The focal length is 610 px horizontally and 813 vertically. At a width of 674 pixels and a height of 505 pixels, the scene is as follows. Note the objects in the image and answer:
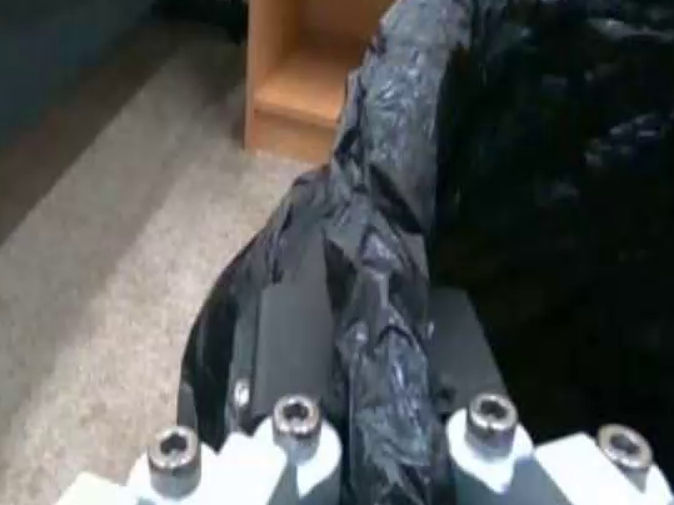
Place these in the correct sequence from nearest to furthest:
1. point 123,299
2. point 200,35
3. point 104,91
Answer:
point 123,299
point 104,91
point 200,35

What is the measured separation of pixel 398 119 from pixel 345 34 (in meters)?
1.098

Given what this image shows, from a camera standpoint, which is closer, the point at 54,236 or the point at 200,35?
the point at 54,236

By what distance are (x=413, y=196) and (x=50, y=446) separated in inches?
21.76

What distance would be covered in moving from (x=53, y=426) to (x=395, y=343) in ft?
1.873

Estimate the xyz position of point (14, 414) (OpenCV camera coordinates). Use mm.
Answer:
(-321, 121, 582)

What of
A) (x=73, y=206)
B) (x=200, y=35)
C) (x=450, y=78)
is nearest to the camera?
(x=450, y=78)

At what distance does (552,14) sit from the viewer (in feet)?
0.546

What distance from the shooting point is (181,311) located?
2.324ft

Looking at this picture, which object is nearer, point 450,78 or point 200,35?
point 450,78

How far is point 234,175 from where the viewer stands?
92.0 centimetres

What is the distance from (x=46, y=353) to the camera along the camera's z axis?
0.640 meters

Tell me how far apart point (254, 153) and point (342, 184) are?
867mm

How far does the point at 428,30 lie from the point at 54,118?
38.48 inches

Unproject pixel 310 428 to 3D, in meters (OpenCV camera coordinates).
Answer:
(-0.004, 0.020, 0.092)

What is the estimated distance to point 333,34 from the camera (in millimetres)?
1172

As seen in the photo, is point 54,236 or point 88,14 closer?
point 88,14

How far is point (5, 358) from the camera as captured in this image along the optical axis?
2.056 feet

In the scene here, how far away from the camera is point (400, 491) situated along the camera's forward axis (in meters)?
0.088

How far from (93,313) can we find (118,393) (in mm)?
108

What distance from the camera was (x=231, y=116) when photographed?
41.29 inches

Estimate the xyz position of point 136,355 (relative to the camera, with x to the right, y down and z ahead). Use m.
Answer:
(-0.221, 0.085, 0.656)

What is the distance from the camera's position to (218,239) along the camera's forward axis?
0.811 meters
